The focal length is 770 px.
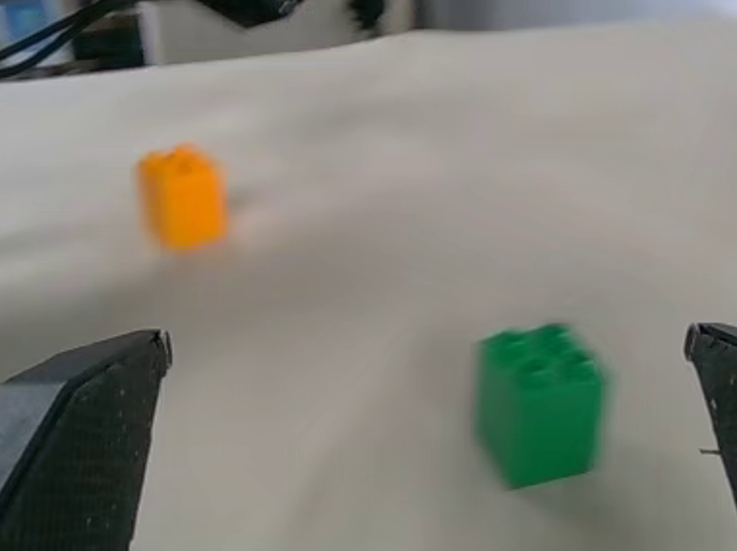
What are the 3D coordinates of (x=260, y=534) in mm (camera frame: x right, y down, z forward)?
(-32, 76, 224)

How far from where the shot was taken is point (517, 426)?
0.226 meters

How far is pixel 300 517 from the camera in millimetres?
229

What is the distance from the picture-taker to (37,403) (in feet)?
0.242

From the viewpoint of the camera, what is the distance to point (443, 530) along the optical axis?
0.730ft

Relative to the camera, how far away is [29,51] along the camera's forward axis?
455 millimetres

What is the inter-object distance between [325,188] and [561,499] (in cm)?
25.2

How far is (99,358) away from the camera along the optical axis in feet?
0.276

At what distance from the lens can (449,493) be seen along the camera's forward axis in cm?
23.5

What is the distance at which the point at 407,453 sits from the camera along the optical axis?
25.1cm

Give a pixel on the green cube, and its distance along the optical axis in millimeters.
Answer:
[542,403], 222 millimeters

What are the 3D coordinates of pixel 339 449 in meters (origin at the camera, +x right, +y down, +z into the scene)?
(-0.010, 0.058, 0.254)

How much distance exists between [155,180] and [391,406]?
17.1cm

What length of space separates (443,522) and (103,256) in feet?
0.754
